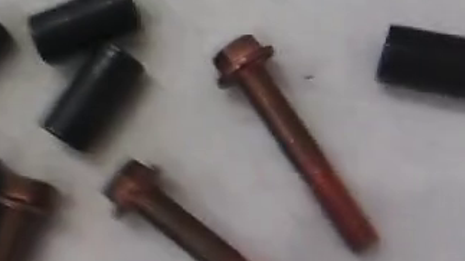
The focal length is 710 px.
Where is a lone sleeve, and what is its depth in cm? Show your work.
Pixel: (445, 64)
Opposite edges: (438, 94), (449, 35)
Apparent size = √((449 - 438)² + (94 - 35)²) = 60 px
Real size ≈ 1.7 cm
Depth = focal length · real size / apparent size = 710 · 1.7 / 60 = 20.1 cm
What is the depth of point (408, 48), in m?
0.20
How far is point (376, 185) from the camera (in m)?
0.20
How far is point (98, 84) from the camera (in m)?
0.21
